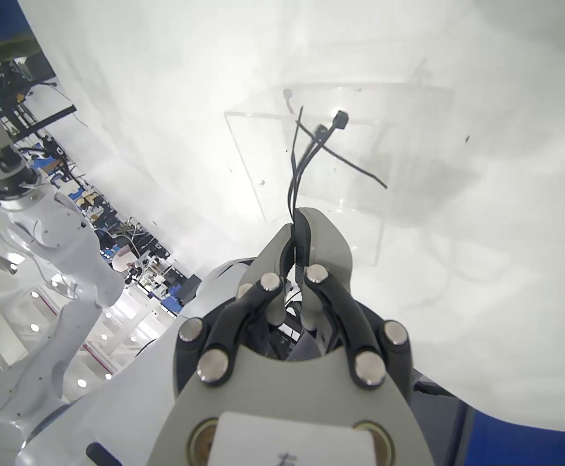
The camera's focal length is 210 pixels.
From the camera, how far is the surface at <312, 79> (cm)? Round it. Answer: 11
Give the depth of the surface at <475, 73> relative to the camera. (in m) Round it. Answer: 0.08
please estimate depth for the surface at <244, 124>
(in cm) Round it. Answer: 16
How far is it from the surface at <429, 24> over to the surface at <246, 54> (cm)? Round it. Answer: 9
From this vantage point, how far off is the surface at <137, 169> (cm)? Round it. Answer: 41
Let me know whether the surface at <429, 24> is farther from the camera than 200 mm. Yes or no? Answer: no
